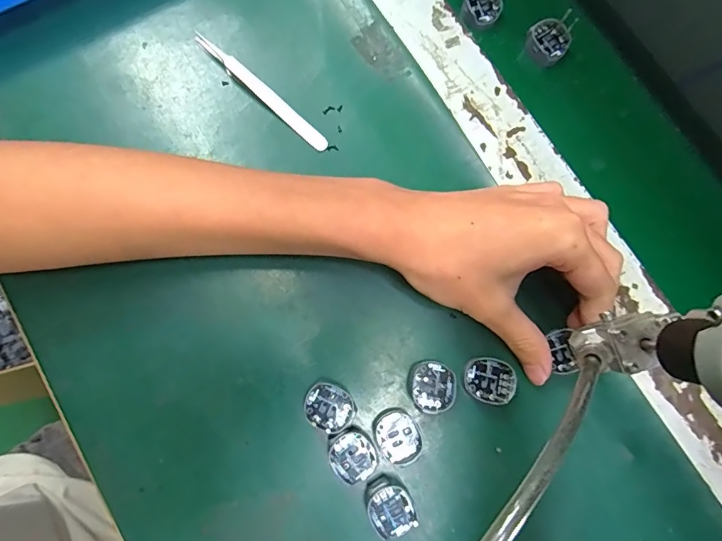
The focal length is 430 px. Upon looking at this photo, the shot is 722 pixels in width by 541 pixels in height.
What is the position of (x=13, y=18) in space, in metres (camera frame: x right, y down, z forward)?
(-0.237, -0.172, 0.282)

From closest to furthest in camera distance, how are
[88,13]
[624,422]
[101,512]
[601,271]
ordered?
[601,271]
[624,422]
[88,13]
[101,512]

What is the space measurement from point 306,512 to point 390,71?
274mm

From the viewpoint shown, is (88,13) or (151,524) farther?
(88,13)

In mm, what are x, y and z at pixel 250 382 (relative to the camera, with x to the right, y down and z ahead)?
(-65, 65, 251)

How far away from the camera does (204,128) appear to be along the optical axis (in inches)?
10.79

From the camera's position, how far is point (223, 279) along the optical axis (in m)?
0.261

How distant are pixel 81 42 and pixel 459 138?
0.263m

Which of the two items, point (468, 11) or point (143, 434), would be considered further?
point (468, 11)

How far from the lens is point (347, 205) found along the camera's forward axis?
0.219 metres

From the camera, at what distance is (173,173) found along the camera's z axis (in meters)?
0.214

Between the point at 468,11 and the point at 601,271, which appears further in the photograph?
the point at 468,11

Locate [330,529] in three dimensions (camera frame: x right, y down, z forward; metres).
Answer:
(-0.017, 0.143, 0.240)

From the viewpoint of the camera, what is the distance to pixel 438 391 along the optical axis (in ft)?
0.816

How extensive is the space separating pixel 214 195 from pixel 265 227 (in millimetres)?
31

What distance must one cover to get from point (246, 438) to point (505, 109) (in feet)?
0.867

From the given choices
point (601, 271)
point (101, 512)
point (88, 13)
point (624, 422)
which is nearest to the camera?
point (601, 271)

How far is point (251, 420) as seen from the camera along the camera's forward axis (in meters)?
0.248

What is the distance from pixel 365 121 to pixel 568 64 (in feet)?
0.512

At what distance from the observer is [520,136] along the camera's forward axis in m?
0.287

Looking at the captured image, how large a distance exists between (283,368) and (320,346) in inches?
0.99

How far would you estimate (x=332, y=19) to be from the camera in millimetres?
287

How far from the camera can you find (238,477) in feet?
0.796
